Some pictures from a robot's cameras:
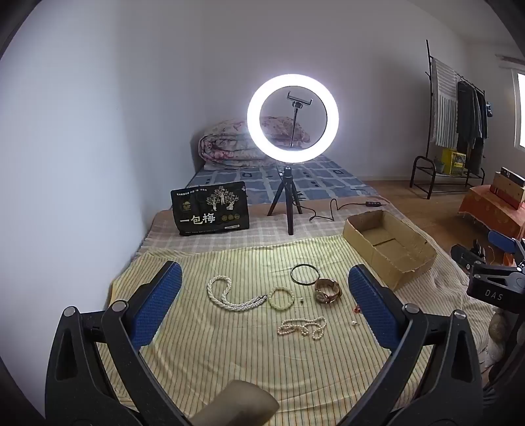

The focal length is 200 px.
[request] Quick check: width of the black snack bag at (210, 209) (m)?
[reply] about 0.150 metres
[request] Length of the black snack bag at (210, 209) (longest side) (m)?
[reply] about 0.238 metres
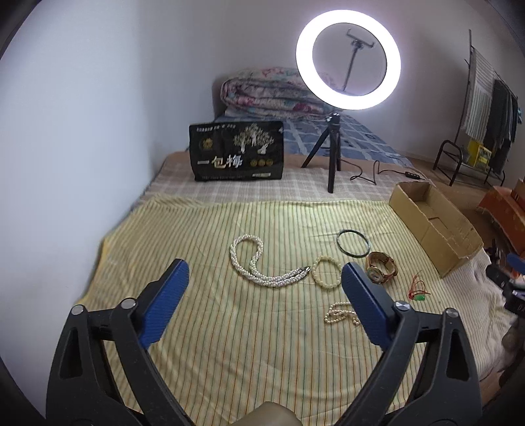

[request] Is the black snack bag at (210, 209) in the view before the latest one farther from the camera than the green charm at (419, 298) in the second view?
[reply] yes
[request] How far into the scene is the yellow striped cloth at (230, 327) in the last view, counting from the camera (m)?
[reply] about 0.229 metres
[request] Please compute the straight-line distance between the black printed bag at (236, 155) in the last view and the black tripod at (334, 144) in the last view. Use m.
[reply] about 0.248 metres
